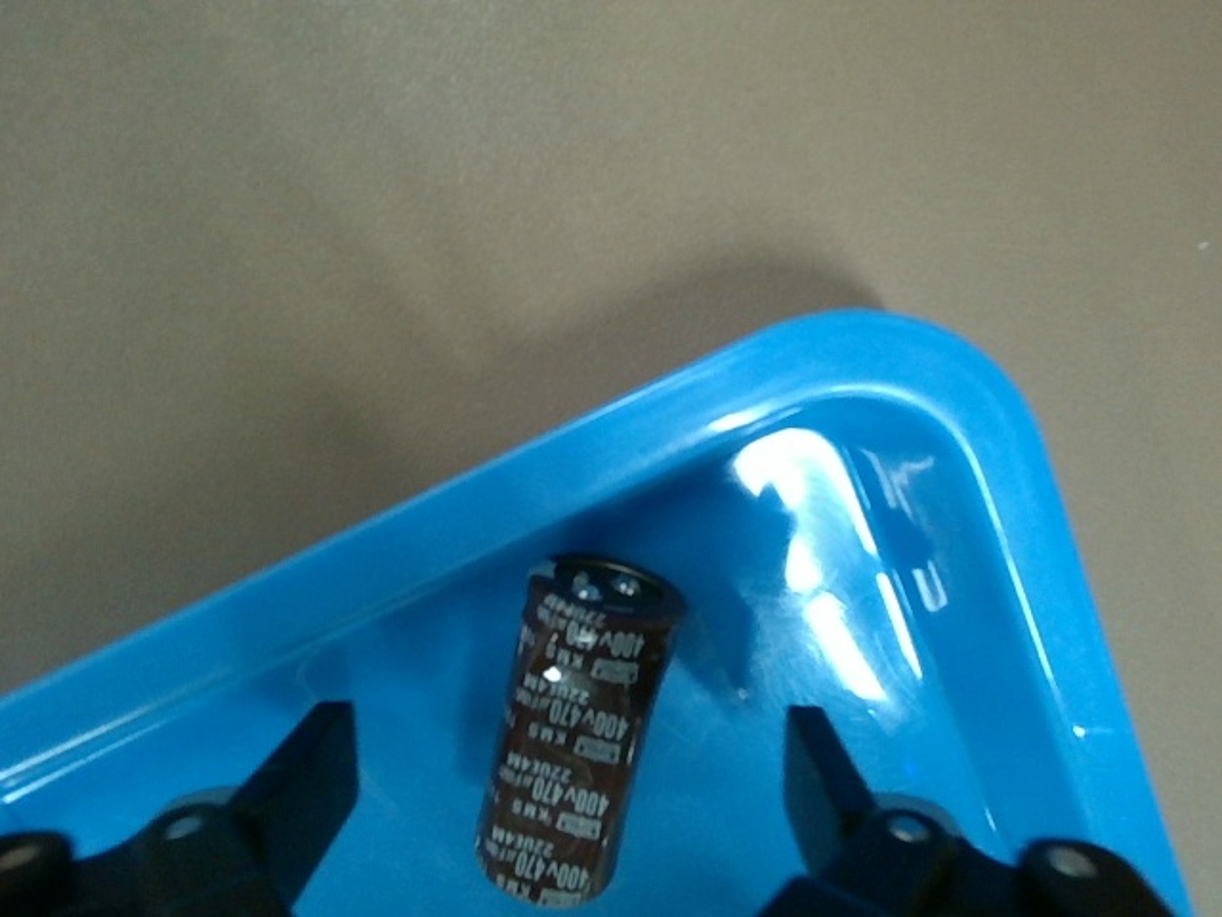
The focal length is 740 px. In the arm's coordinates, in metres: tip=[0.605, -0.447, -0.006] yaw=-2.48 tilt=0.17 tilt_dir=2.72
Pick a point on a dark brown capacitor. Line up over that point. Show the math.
Dark brown capacitor: at (571, 734)
Where the gripper would land: (570, 746)
Gap right in the picture: about 0.001 m
Gap up in the picture: about 0.022 m
Picture right, in the arm's axes = (cos(yaw), sin(yaw)) = (cos(-2.48), sin(-2.48)) = (-0.789, -0.614)
Picture up, in the arm's axes = (-sin(yaw), cos(yaw)) = (0.614, -0.789)
Move = gap right * picture right + gap up * picture up = 0.001 * (-0.789, -0.614) + 0.022 * (0.614, -0.789) = (0.013, -0.018) m
Goal = tip + move = (0.605, -0.447) + (0.013, -0.018) = (0.618, -0.465) m
Length of the move = sqrt(0.013^2 + (-0.018)^2) = 0.022 m
Lined up before the move (within 0.02 m)? 0.022 >= 0.02, so no
